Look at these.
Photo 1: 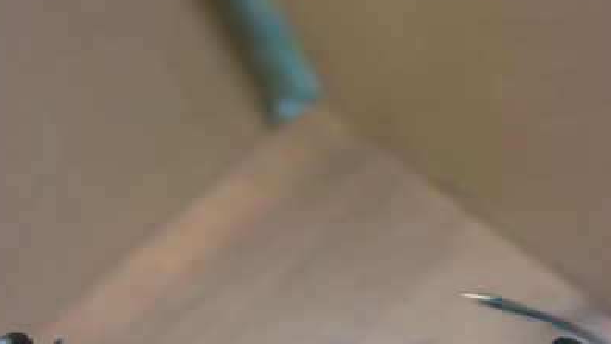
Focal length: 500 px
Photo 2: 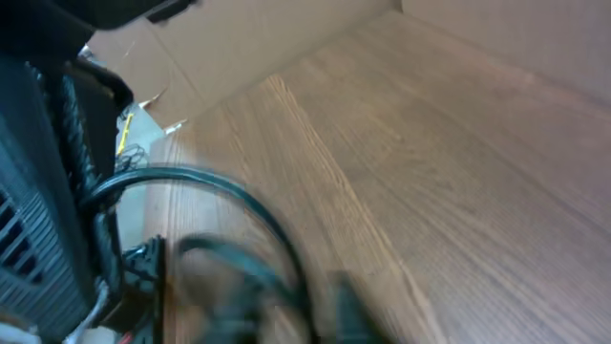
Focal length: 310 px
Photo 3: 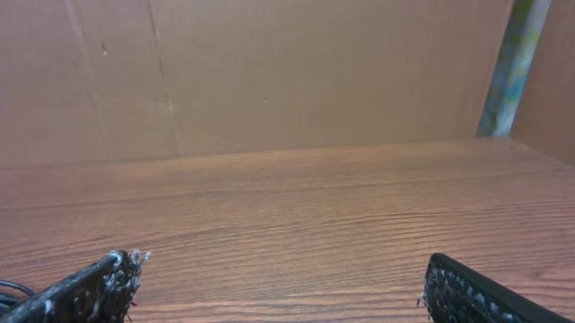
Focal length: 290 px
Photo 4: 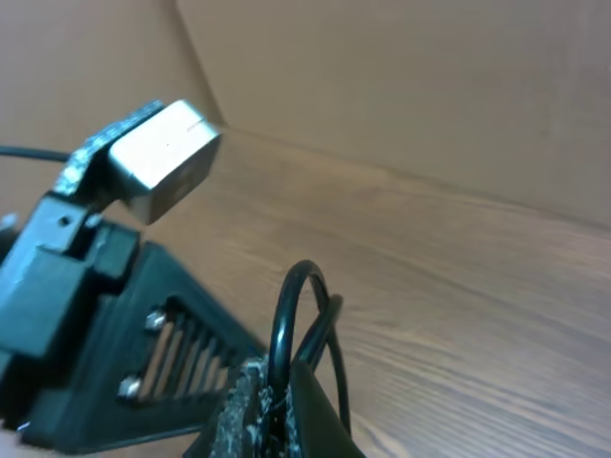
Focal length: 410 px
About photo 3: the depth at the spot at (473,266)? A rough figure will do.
approx. 33 cm
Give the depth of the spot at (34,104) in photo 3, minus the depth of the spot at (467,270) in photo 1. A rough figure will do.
13 cm
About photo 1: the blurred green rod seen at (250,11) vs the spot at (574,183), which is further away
the blurred green rod seen at (250,11)
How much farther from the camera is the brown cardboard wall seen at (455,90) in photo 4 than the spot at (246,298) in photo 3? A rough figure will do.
25 cm
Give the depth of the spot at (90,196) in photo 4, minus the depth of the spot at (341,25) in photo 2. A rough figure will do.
-73 cm
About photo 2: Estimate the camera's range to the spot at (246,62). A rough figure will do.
approx. 87 cm
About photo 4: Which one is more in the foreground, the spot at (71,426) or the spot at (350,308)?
the spot at (71,426)
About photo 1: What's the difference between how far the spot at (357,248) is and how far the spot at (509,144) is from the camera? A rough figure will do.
approx. 14 cm
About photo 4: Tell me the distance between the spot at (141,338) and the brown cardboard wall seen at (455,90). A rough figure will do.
approx. 53 cm
